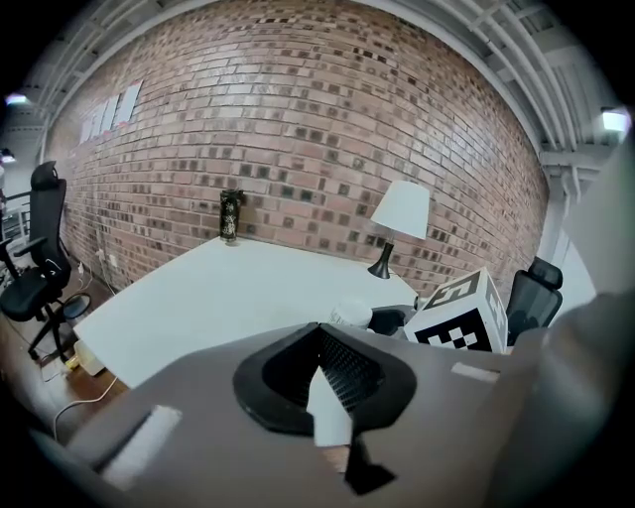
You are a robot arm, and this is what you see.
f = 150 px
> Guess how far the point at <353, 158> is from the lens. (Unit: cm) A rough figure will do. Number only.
55
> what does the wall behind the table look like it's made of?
it looks like it's made of brick.
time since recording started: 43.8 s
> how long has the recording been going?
43.8 seconds
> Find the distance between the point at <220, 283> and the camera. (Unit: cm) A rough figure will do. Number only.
31
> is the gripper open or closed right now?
it's hard to tell for sure, but the dark fingers seem to meet at the far end, so it looks closed.
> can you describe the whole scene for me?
it's a wide fisheye view of an indoor space with a white table up against a reddish wall. there's a lamp with a white shade and a dark decorated object on the table, plus a white box with black and white marker patterns nearby. black office chairs sit on both sides, and the gripper fills the bottom of the view.
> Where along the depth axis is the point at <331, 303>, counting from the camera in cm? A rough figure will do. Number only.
35
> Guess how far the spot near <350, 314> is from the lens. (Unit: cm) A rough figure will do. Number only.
20
